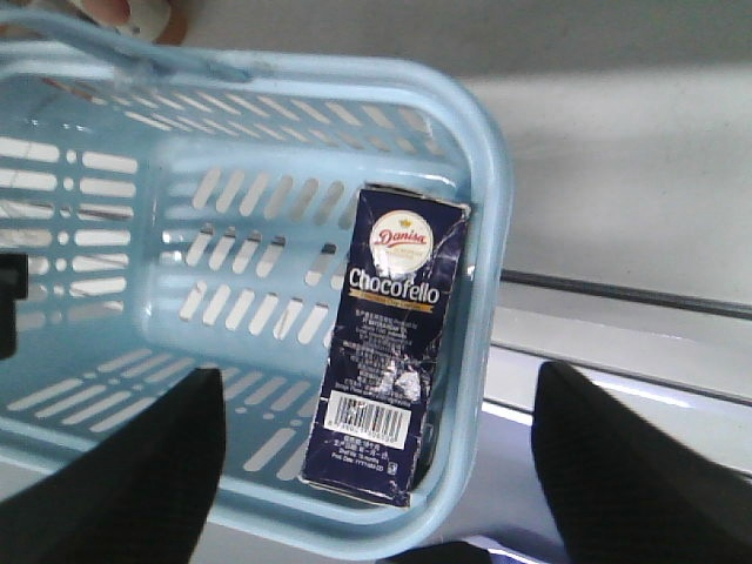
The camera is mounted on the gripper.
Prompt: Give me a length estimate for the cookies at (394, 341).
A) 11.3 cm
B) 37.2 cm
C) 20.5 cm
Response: A) 11.3 cm

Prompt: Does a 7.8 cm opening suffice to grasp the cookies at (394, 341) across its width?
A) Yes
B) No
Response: A) Yes

